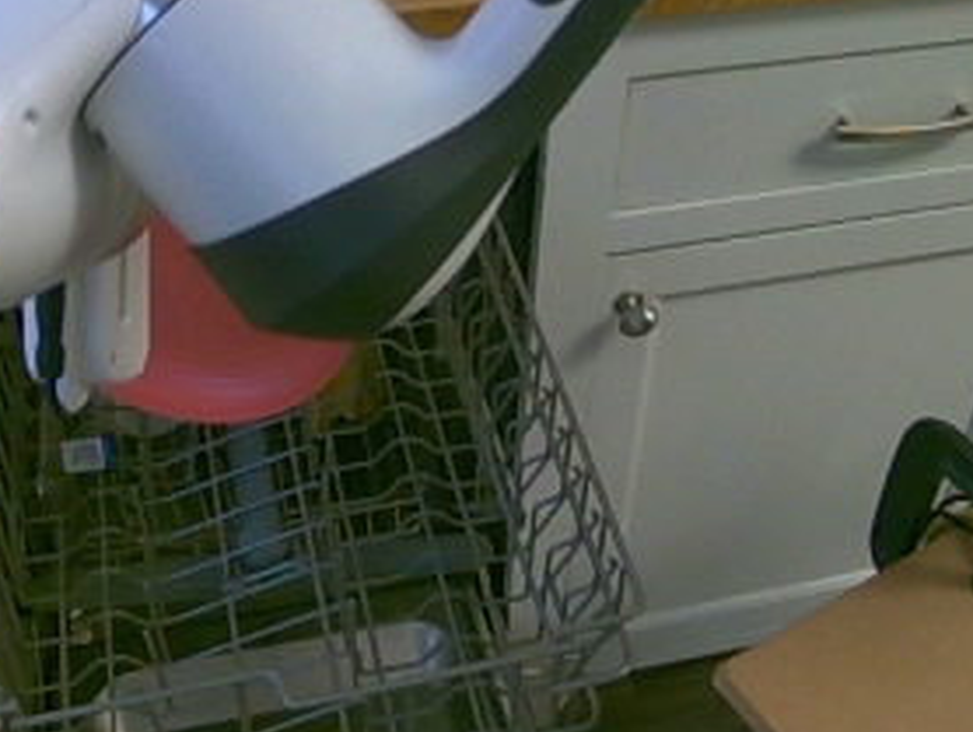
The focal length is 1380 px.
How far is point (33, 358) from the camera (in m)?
0.539
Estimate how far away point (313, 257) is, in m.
0.398
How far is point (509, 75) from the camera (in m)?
0.397
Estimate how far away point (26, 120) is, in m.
0.382
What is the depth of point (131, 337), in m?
0.608
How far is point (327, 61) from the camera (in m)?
0.404
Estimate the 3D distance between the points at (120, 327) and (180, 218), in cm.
18.8
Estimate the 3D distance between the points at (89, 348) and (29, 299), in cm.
3.1
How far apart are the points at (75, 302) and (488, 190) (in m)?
0.217
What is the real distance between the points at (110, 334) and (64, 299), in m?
0.029
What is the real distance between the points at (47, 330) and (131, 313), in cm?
7.0
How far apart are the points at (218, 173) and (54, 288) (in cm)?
16.6
